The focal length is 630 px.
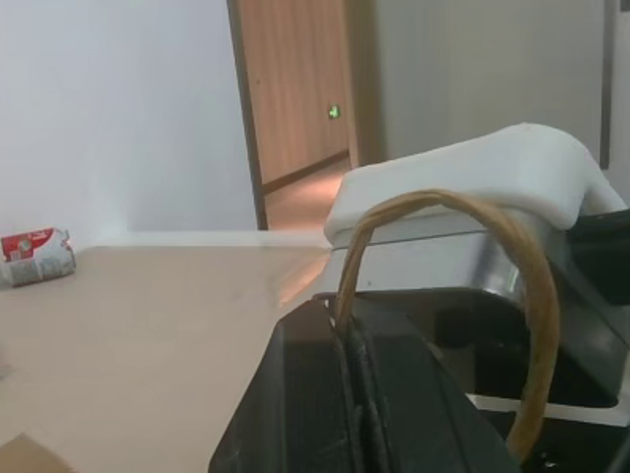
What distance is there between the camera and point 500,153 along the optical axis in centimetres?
10.3

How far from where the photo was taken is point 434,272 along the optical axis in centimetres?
9.4

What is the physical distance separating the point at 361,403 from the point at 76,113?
93.1 cm

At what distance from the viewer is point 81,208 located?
2.980ft

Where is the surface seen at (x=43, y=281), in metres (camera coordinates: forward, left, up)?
(0.772, 0.345, -0.057)

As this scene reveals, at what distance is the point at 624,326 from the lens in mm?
107

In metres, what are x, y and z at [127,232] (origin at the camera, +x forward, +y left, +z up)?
(0.994, 0.301, 0.006)

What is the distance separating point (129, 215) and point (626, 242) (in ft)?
3.191

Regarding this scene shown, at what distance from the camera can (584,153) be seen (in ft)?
0.352

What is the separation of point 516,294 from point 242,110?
1296 mm

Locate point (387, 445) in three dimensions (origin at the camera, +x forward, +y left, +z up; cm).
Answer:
(6.2, -0.7, -2.1)

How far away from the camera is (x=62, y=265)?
0.774m

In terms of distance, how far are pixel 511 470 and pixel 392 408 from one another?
1.3 cm

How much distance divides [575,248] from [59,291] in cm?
72.2

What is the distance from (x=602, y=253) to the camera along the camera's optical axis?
9.9cm

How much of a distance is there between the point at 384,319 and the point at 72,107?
91.4 cm

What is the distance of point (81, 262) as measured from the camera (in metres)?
0.849

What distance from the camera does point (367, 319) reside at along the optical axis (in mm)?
82
